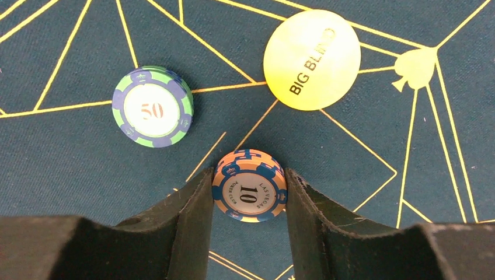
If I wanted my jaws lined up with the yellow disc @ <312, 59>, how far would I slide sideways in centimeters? right by 3.1 centimeters
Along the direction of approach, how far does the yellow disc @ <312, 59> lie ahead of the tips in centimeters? 3.3 centimeters
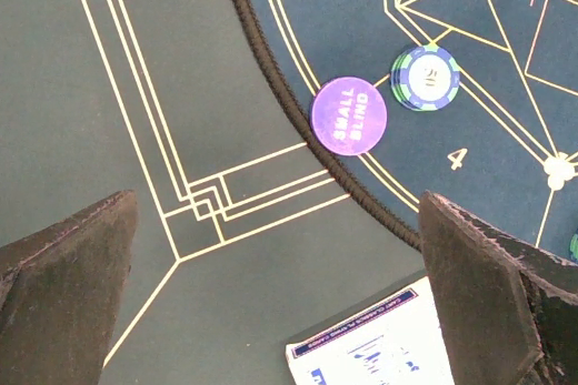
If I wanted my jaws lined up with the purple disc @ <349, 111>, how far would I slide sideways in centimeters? right by 3.6 centimeters
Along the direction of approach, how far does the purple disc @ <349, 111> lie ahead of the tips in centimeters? 11.6 centimeters
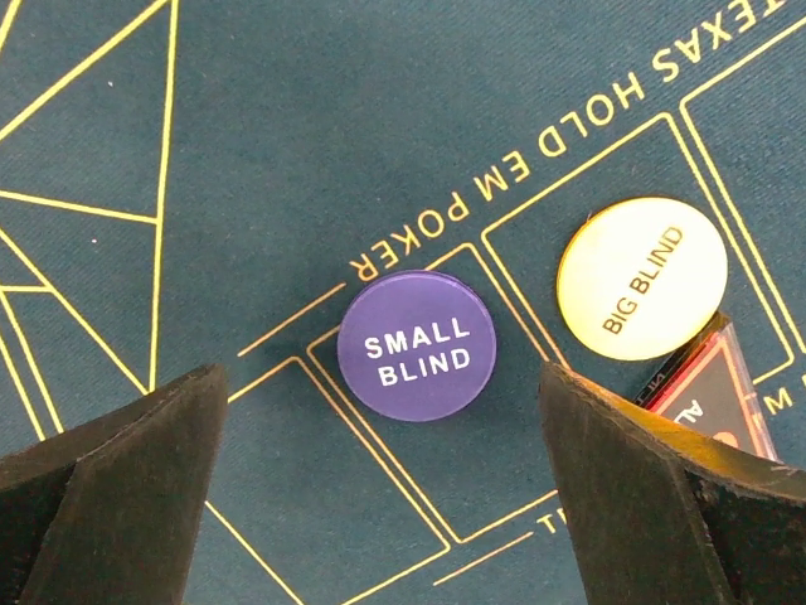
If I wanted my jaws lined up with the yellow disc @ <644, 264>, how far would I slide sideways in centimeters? right by 7.6 centimeters
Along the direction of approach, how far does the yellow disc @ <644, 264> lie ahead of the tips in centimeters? 3.4 centimeters
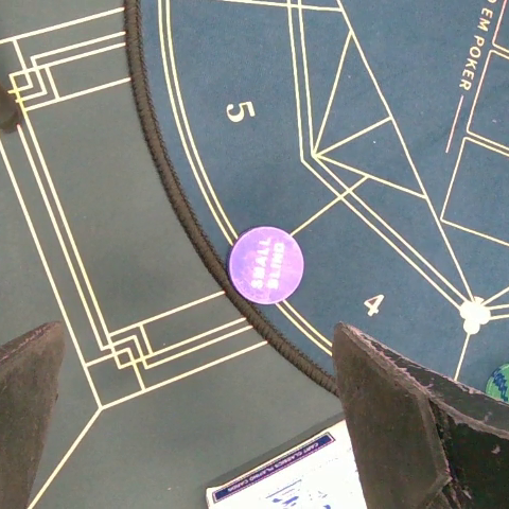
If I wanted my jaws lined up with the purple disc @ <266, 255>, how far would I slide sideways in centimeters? right by 3.5 centimeters
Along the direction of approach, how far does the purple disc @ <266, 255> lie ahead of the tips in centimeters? 10.6 centimeters
